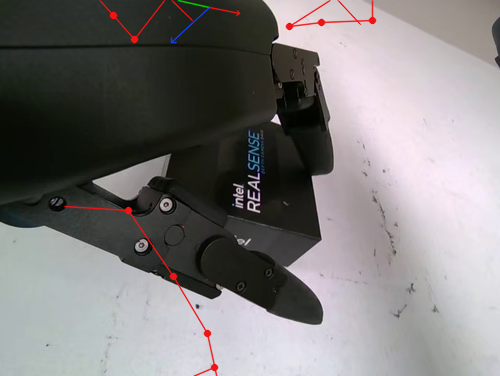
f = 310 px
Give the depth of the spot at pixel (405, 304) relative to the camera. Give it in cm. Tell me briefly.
The spot at pixel (405, 304) sits about 22.6 centimeters away.

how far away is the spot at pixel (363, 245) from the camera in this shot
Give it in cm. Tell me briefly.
23.7 centimeters or so.

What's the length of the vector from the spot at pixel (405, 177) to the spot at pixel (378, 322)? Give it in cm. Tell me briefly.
Roughly 14.7 centimeters.

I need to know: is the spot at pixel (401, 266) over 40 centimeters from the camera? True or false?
False

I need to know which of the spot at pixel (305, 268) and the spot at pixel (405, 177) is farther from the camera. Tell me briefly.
Farther: the spot at pixel (405, 177)

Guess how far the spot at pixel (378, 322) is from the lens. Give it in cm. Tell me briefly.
Maybe 20.9 centimeters.

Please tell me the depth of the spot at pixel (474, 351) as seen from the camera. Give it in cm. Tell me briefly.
It's about 23.0 centimeters away.

